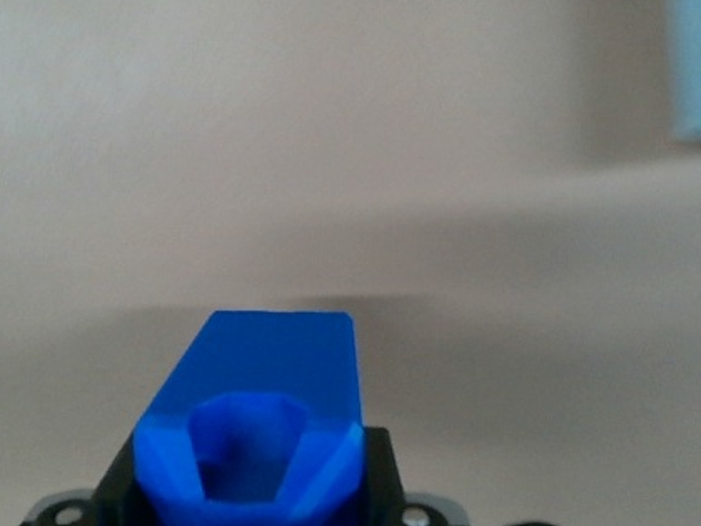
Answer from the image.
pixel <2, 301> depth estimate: 263 mm.
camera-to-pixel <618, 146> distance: 268 mm.
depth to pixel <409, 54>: 255 mm.
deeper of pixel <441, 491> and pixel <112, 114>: Pixel <441, 491>.
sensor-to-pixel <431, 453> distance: 289 mm.
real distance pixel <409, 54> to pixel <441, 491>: 189 mm.
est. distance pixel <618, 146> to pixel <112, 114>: 207 mm.
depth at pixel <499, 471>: 293 mm.
